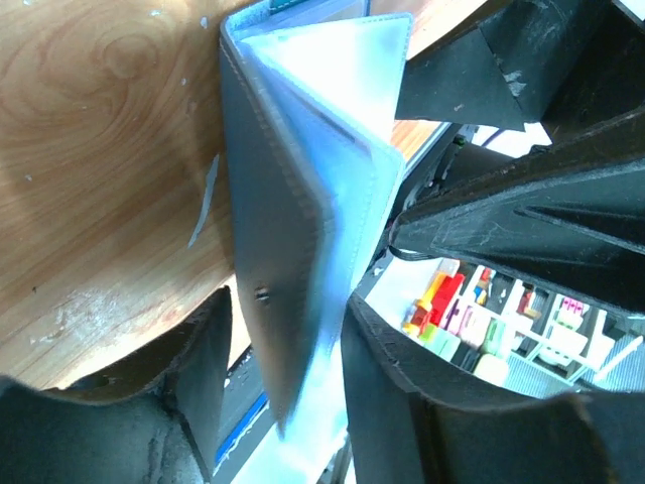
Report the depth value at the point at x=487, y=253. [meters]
0.137 meters
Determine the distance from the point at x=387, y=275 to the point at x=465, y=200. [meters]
0.344 meters
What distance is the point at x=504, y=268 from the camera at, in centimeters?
13.9 centimeters
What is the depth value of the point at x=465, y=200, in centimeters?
12.1 centimeters
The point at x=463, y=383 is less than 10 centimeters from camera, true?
yes
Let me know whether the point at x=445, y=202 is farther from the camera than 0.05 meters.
yes
